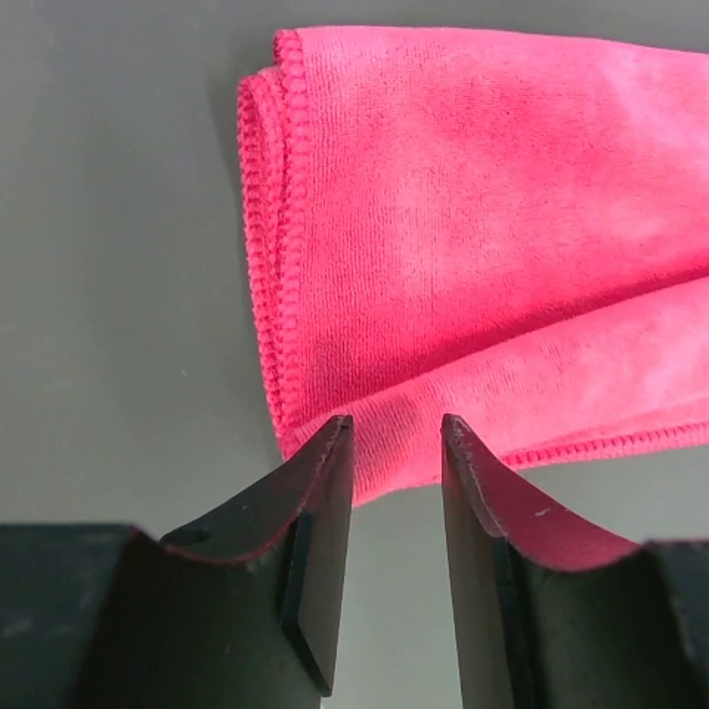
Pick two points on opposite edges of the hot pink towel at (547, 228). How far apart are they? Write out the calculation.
Real span ~ 13.9 cm
Edge pixels: (547, 37), (547, 461)
Span in pixels = 461 - 37 = 424 px
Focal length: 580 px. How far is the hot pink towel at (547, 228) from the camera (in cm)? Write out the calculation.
Distance = focal length * real span / span in pixels = 580 * 13.9 / 424 = 19.0 cm
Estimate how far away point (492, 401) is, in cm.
17.0
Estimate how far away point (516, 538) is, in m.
0.075
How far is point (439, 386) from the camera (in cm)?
16.8
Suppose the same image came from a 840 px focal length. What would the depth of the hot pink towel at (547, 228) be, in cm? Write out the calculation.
Distance = focal length * real span / span in pixels = 840 * 13.9 / 424 = 27.5 cm
